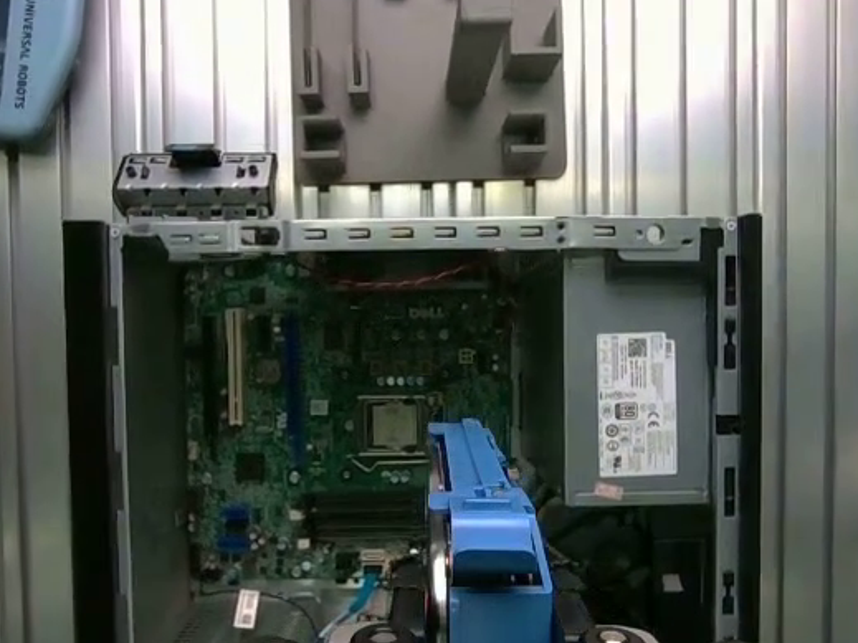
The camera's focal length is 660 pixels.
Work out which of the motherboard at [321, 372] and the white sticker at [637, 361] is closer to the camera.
white sticker
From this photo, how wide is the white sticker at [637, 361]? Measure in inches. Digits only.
1.6
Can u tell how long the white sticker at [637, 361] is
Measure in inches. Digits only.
3.0
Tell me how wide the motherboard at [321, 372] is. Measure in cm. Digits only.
24.5
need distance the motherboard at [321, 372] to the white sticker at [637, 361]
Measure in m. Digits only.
0.240
